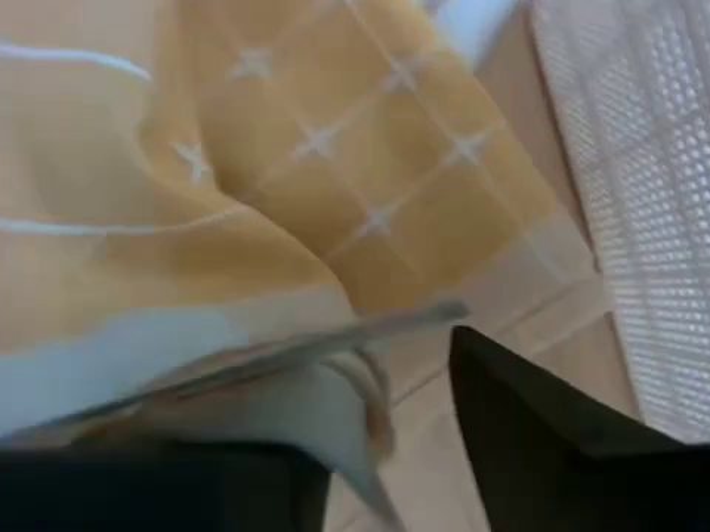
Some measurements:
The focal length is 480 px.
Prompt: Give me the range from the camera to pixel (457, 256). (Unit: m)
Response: The camera sees pixel (457, 256) at a depth of 0.180 metres.

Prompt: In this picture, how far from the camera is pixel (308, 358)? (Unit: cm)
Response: The distance between the lens and pixel (308, 358) is 8.5 centimetres.

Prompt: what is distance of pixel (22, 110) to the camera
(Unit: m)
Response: The camera sees pixel (22, 110) at a depth of 0.147 metres.

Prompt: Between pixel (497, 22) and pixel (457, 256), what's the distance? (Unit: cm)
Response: Measured point to point, pixel (497, 22) and pixel (457, 256) are 9.5 centimetres apart.

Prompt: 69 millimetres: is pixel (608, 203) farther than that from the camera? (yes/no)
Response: Yes.

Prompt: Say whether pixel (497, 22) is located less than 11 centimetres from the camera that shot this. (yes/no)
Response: No.

